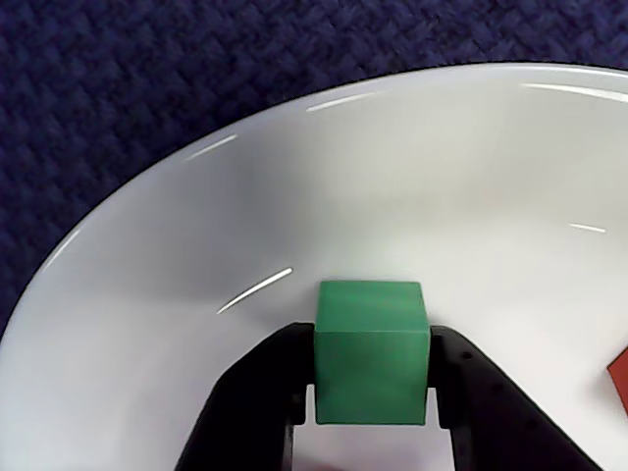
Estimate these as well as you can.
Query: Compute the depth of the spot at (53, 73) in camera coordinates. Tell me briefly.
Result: 9.4 cm.
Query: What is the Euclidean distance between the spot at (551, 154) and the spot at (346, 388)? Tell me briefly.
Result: Approximately 5.9 cm.
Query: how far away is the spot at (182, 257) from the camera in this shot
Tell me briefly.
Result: Close to 10.2 cm.
